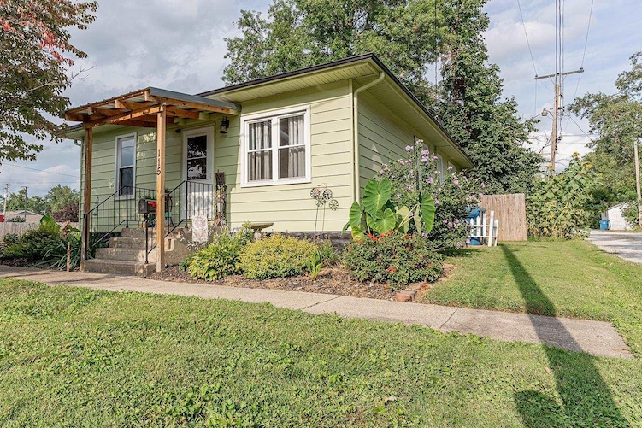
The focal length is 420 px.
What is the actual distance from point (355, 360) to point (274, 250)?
13.0 ft

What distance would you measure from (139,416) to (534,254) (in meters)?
9.94

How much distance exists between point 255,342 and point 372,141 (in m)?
6.10

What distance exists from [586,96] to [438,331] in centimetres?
4016

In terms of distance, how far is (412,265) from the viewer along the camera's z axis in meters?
6.15

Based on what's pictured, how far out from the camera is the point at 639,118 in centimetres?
3449

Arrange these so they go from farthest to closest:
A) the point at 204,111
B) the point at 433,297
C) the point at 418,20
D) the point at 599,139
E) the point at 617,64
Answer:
the point at 599,139 > the point at 617,64 > the point at 418,20 > the point at 204,111 > the point at 433,297

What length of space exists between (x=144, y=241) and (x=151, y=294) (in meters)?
3.28

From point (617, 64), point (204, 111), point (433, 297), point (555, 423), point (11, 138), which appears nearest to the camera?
point (555, 423)

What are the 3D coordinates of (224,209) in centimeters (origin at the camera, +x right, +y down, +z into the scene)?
(-212, -10, 890)

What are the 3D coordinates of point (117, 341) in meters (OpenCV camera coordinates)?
(-1.66, 1.04, 3.29)

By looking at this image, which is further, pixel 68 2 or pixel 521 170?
pixel 521 170

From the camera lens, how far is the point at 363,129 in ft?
26.8

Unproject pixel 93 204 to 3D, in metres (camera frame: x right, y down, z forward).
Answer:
(-7.02, -0.29, 12.15)

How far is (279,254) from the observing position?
674cm

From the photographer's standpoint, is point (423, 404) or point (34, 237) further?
point (34, 237)

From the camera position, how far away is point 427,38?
20.2 meters

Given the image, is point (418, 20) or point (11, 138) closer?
point (11, 138)

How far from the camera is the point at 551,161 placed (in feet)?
75.7

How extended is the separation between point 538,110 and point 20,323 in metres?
27.1

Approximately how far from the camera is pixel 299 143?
8.23 meters

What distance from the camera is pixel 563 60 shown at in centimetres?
1609

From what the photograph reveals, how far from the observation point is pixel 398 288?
5795 mm
